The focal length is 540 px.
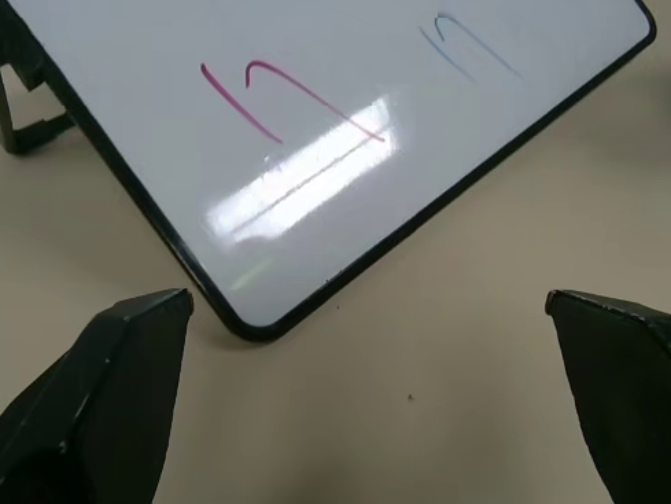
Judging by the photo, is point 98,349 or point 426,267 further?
point 426,267

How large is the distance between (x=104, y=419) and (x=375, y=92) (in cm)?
16.2

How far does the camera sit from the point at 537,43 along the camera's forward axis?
0.804ft

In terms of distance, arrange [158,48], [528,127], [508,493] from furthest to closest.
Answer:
[528,127] > [158,48] > [508,493]

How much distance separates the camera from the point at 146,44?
16.5 cm

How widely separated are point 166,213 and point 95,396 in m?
0.100

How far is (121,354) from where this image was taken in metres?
0.068

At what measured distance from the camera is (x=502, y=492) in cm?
11.6

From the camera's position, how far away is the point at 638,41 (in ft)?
0.905

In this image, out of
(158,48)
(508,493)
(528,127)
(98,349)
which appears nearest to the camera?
(98,349)

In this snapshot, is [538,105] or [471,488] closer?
[471,488]

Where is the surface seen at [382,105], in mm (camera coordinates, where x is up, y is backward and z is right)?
(54, -199, 17)

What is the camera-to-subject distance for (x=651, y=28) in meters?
0.283

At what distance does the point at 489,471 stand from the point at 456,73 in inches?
6.17

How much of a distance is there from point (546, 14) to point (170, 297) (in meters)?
0.235

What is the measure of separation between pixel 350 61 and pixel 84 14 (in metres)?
0.089

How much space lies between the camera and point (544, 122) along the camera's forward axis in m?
0.234

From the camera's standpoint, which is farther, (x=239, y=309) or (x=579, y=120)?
(x=579, y=120)

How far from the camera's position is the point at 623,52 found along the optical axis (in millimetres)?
270

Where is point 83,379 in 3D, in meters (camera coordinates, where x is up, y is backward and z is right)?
(-0.015, -0.064, -0.030)

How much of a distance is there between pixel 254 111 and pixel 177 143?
1.10 inches

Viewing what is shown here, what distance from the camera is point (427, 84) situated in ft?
0.692

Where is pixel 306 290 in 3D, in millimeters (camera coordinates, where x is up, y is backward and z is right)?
(-12, -167, -9)
